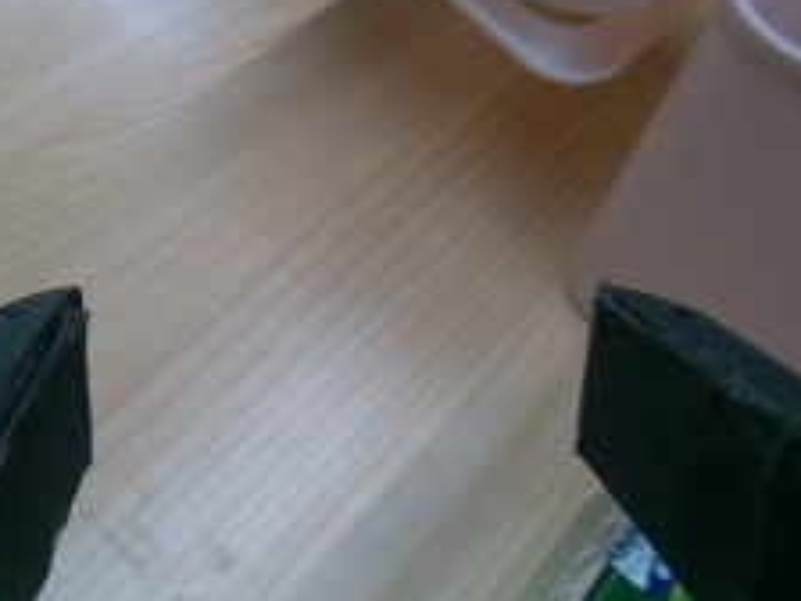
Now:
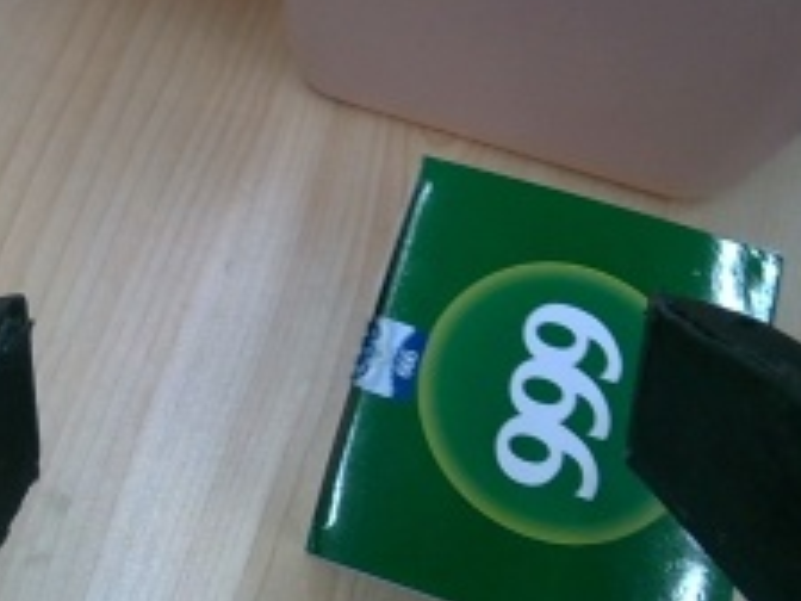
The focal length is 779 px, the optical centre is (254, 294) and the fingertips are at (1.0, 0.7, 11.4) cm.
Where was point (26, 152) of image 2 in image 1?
[309, 251]
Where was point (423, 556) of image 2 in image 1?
out of view
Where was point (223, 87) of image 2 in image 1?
[496, 271]
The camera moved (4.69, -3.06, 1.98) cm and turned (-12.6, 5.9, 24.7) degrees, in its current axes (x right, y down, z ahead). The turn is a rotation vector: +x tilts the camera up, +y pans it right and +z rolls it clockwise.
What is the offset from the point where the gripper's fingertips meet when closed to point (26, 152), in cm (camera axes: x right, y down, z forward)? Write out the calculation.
Same point in image 1: (309, 251)
Lens distortion: small
Corrected for the turn = (309, 251) rotated by (12.6, -5.9, -24.7) degrees = (170, 77)
Disparity in x = 170 - 26 = 144 px
Pixels from centre = 170 - 254 = -84 px
Depth = (focal length × move right - pixels from centre × move ahead) / disparity = (779 × 4.69 - (-84) × 1.98) / 144 = (3653.51 - (-166.32)) / 144 = 3819.83 / 144 = 26.5 cm
Right of the camera = (x - centre x) × depth / focal length = (26 - 254) × 26.5 / 779 = -7.8 cm
Down from the camera = (y - centre y) × depth / focal length = (152 - 294) × 26.5 / 779 = -4.8 cm
From the fingertips = (right, down, depth) - fingertips = (-7.8, -4.8, 26.5) - (1.0, 0.7, 11.4) = (-8.8, -5.5, 15.1) cm
Between the fingers? no
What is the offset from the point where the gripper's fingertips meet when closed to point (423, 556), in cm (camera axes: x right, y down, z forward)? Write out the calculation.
Same point in image 1: out of view, so can't triangulate
Depth ≈ 14.3 cm
Right of the camera = (x - centre x) × depth / focal length = (423 - 254) × 14.3 / 779 = 3.1 cm
Down from the camera = (y - centre y) × depth / focal length = (556 - 294) × 14.3 / 779 = 4.8 cm
From the fingertips = (right, down, depth) - fingertips = (3.1, 4.8, 14.3) - (1.0, 0.7, 11.4) = (2.1, 4.1, 2.9) cm
Between the fingers? no
